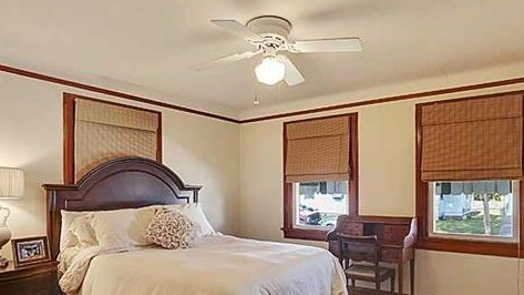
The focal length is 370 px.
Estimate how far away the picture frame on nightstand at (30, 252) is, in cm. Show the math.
Opposite edges: (12, 253), (48, 248)
Actual size ≈ 29.1 cm
Size in the image = √((48 − 12)² + (253 − 248)²) = 36 px
Distance = focal length × actual size ÷ size in the image = 370 × 29.1 ÷ 36 = 299.1 cm
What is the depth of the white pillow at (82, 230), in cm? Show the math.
Opposite edges: (78, 215), (87, 246)
Actual size ≈ 28.7 cm
Size in the image = √((87 − 78)² + (246 − 215)²) = 32 px
Distance = focal length × actual size ÷ size in the image = 370 × 28.7 ÷ 32 = 331.8 cm
